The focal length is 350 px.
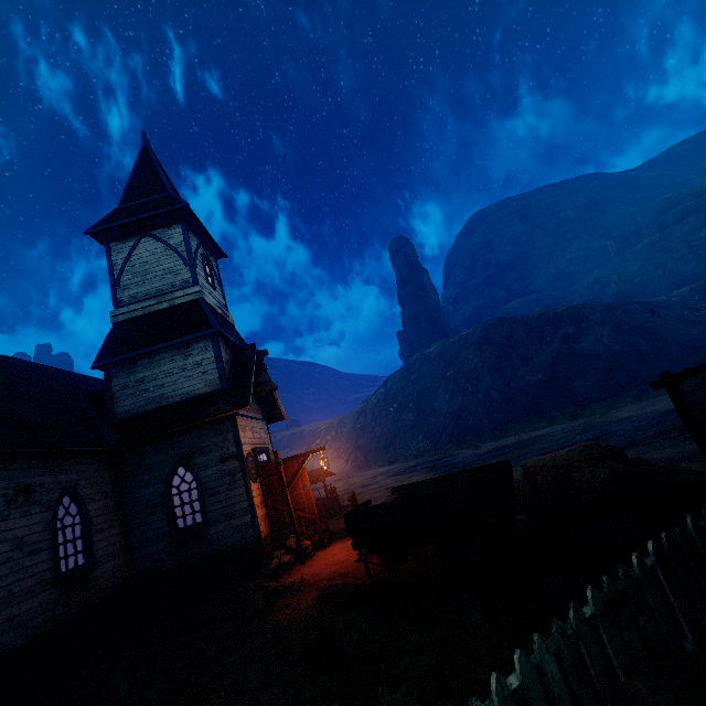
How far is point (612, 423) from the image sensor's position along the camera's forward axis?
1820 centimetres

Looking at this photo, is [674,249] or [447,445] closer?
[447,445]

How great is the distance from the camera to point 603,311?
3403cm

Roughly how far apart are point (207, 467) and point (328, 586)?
5.67 m

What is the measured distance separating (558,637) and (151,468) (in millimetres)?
11916

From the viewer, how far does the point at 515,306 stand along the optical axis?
7862 cm

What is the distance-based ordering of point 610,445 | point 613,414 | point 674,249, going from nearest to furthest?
point 610,445 < point 613,414 < point 674,249

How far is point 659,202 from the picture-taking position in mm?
59656

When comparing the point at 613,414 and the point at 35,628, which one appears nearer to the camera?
the point at 35,628

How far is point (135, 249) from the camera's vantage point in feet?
45.5

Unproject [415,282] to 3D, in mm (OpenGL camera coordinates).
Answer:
(13077, 14697, -74062)

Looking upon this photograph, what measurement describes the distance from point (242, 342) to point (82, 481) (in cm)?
741

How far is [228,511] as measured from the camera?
1095 cm

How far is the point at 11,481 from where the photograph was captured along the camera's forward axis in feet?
26.2

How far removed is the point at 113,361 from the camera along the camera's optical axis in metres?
12.1

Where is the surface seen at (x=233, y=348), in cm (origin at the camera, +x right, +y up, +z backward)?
(-482, 20, -1423)

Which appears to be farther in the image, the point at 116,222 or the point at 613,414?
the point at 613,414

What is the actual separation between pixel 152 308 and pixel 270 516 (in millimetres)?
8635

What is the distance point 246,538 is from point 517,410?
27927mm

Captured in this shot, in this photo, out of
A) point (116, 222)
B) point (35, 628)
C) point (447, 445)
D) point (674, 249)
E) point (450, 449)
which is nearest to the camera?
point (35, 628)

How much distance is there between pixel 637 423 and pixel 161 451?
19.8m

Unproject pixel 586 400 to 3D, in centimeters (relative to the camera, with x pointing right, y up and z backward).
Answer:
(1866, -384, -2823)

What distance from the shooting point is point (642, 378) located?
26969 millimetres
